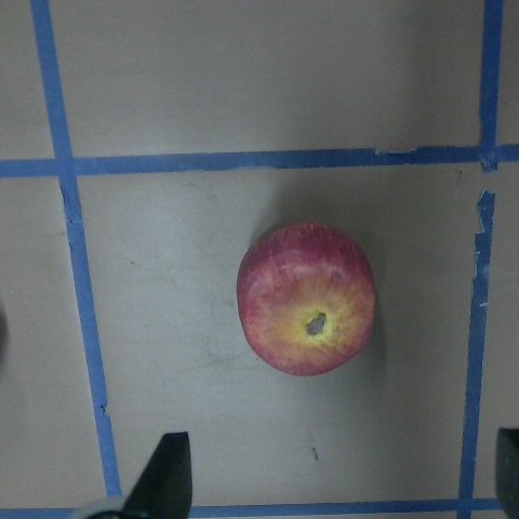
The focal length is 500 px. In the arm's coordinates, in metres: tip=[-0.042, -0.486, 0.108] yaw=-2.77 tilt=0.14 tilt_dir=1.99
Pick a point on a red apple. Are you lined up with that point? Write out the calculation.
Red apple: pixel (304, 285)
Spot straight below the gripper: (326, 335)
Offset right in the picture ≈ -0.011 m
Offset up in the picture ≈ 0.027 m
Picture right, in the arm's axes = (cos(yaw), sin(yaw)) = (cos(-2.77), sin(-2.77)) = (-0.932, -0.363)
Picture up, in the arm's axes = (-sin(yaw), cos(yaw)) = (0.363, -0.932)
Move = offset right × picture right + offset up × picture up = -0.011 × (-0.932, -0.363) + 0.027 × (0.363, -0.932) = (0.020, -0.021) m
Target = tip + move = (-0.042, -0.486) + (0.020, -0.021) = (-0.022, -0.507) m
Length of the move = √(0.020² + (-0.021)²) = 0.029 m
Lined up (within 0.02 m)? 0.029 ≥ 0.02, so no
